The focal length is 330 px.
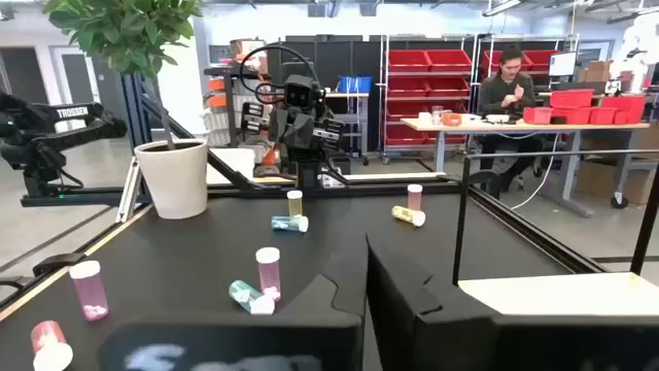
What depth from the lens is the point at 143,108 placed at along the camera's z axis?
0.687 m

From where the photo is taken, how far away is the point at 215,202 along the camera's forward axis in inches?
29.06

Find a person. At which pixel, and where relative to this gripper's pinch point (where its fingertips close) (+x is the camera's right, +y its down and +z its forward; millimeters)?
(505, 76), offset (1490, -969, 2728)

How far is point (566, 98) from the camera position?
8.485 ft

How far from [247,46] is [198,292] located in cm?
344.3

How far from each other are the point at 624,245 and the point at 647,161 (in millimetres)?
1068

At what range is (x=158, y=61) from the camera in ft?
1.890

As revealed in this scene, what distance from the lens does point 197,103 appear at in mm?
4173

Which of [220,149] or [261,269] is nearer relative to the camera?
[261,269]

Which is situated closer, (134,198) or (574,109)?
(134,198)

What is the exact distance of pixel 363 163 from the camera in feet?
14.802

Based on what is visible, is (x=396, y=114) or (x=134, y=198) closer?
(x=134, y=198)

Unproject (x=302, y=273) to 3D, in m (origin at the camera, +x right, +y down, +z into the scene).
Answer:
(-0.039, 0.118, 0.456)

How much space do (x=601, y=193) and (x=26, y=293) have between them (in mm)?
3937

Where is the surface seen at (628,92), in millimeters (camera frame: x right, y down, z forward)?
(2438, -778, 2690)

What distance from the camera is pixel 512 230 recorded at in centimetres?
57.6

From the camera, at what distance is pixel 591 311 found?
0.983ft

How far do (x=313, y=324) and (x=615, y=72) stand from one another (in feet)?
12.179
